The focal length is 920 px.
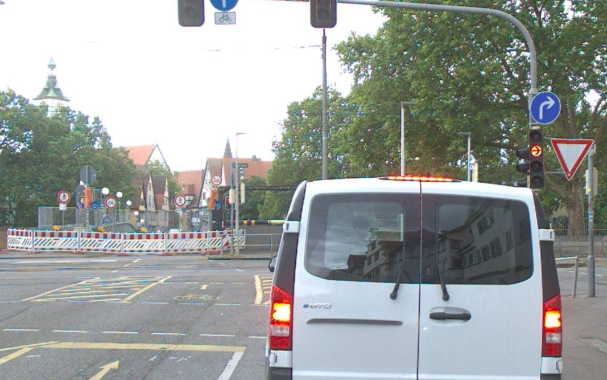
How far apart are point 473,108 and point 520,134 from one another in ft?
48.7

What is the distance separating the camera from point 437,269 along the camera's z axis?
5.40 meters

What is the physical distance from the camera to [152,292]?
20462mm

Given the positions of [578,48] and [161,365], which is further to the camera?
[578,48]

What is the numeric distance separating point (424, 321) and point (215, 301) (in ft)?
44.7

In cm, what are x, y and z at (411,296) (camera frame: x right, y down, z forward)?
(64, 60, 539)

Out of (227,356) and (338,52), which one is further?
(338,52)

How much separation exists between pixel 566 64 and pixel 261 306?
94.5 feet

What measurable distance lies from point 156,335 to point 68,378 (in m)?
3.62

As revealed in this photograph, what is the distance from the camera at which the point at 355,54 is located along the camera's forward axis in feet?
153

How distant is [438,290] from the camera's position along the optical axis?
5.37m

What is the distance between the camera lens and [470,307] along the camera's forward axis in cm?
539

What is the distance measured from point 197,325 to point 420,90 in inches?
1174

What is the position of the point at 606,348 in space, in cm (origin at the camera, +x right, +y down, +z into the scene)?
(395, 197, 1167)

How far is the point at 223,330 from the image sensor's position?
1384 centimetres

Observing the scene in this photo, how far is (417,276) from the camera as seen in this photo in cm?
542

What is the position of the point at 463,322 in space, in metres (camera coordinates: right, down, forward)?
(0.96, 0.75, 5.40)

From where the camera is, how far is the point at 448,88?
43200 millimetres

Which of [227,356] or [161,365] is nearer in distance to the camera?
[161,365]

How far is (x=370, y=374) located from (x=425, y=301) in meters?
0.53

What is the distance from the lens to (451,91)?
4573 cm

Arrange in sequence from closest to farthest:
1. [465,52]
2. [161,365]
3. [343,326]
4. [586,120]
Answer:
1. [343,326]
2. [161,365]
3. [465,52]
4. [586,120]

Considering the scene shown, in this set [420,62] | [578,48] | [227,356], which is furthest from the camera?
[578,48]
